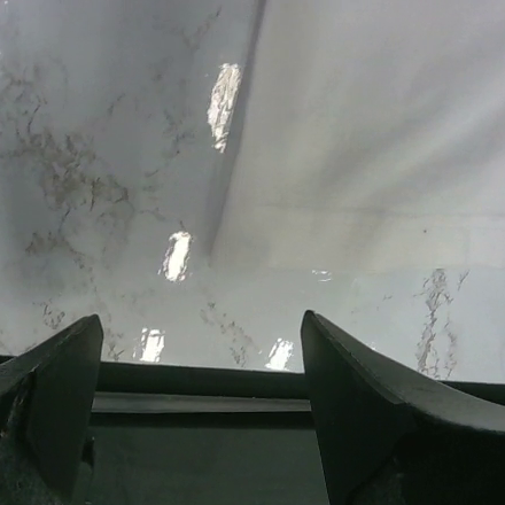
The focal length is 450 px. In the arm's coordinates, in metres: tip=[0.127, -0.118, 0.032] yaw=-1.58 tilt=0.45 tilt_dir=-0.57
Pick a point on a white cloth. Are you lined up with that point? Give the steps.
White cloth: pixel (405, 144)
Spot straight below the gripper: (182, 287)
Gap right in the image ≈ 0.084 m
Gap up in the image ≈ 0.051 m
Image right, in the arm's axes = (cos(yaw), sin(yaw)) = (cos(-1.58), sin(-1.58)) = (-0.009, -1.000)
Image up, in the arm's axes = (-sin(yaw), cos(yaw)) = (1.000, -0.009)
Move = gap right × image right + gap up × image up = 0.084 × (-0.009, -1.000) + 0.051 × (1.000, -0.009) = (0.050, -0.084) m
New position = tip + move = (0.127, -0.118) + (0.050, -0.084) = (0.177, -0.202) m
Length of the move = √(0.050² + (-0.084)²) = 0.098 m
Lined up (within 0.02 m)? 0.098 ≥ 0.02, so no
